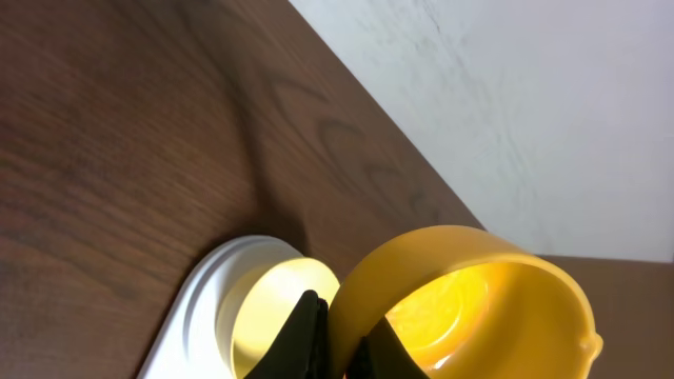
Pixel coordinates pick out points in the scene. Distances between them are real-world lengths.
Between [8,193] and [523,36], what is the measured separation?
0.47 metres

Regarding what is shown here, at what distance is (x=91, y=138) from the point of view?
24.7cm

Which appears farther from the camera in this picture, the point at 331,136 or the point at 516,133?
the point at 516,133

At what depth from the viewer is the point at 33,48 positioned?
22.4 centimetres

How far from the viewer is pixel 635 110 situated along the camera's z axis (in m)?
0.42

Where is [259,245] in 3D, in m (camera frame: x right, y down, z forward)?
(-0.075, 0.053, 0.321)

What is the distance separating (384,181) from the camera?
53.6 cm

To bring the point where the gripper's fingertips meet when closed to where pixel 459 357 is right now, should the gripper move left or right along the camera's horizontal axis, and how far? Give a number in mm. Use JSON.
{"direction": "right", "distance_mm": 42}

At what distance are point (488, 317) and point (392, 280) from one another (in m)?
0.05

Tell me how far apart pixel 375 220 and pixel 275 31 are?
0.952 feet

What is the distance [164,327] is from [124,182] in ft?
0.39

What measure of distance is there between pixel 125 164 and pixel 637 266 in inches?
39.56

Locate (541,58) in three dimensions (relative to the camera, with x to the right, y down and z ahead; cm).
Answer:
(23.4, -15.2, 39.2)

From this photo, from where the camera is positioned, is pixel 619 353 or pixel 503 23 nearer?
pixel 503 23

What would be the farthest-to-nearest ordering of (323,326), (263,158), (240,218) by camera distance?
(263,158), (240,218), (323,326)

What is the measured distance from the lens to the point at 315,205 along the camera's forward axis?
42.0 centimetres

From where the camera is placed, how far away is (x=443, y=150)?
0.61m

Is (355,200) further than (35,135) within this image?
Yes

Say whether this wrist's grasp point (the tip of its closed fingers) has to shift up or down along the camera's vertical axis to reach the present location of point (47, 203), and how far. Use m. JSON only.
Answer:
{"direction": "up", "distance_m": 0.024}

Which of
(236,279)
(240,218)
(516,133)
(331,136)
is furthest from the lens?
(516,133)

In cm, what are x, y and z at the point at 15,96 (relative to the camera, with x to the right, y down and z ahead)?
(-20.8, -6.0, 21.7)

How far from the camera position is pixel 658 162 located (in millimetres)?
497

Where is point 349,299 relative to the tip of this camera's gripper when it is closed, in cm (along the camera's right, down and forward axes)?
(0.3, -0.8, -1.5)

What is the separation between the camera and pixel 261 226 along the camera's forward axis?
0.36 meters

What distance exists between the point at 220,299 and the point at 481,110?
0.42 metres

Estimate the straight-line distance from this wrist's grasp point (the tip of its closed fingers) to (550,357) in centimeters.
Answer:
6.6

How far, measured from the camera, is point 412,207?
0.60 metres
